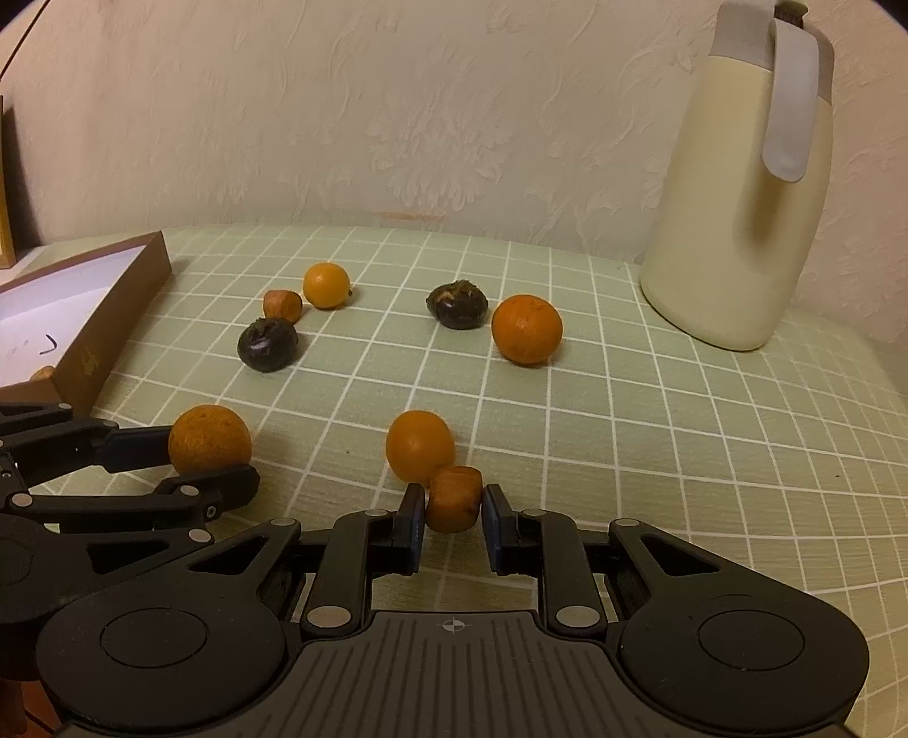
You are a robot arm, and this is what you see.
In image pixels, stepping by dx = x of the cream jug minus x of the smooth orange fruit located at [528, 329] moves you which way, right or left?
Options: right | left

right

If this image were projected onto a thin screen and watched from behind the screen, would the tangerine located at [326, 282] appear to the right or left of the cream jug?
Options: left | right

right

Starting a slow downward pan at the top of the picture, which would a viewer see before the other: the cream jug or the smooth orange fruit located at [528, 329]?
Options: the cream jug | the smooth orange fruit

the cream jug

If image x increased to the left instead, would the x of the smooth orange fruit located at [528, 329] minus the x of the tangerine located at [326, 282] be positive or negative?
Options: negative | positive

negative

